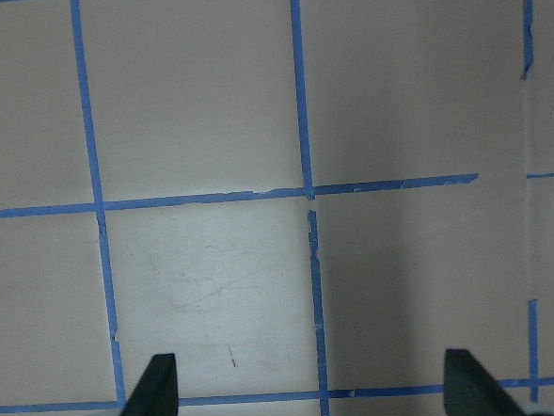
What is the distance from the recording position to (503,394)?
11.6cm

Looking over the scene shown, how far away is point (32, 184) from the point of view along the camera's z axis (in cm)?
49.9

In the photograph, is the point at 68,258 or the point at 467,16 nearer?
the point at 467,16

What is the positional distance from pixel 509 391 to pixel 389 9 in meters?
0.45

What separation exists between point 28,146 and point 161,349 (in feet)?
0.92

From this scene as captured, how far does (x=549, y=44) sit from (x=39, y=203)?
59.3 centimetres

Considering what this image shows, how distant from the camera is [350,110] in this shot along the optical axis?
0.48 m

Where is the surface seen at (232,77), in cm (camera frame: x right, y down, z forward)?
(-4.9, -14.4, 48.0)

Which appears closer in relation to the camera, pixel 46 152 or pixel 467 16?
pixel 467 16

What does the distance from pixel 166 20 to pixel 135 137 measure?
0.438ft

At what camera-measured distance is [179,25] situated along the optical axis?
1.562 feet

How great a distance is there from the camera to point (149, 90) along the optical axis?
1.589 ft

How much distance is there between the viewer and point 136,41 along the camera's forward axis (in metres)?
0.48

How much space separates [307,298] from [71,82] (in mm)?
362

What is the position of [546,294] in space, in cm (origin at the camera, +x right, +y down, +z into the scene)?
(30.4, 9.7, 49.3)

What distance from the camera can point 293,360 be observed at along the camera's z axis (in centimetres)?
51.1

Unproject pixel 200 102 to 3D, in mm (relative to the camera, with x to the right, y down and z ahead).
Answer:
(-85, -118, 484)

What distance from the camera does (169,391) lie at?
13.7 centimetres

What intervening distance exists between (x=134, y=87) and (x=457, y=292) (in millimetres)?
431

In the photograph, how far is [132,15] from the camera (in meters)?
0.48
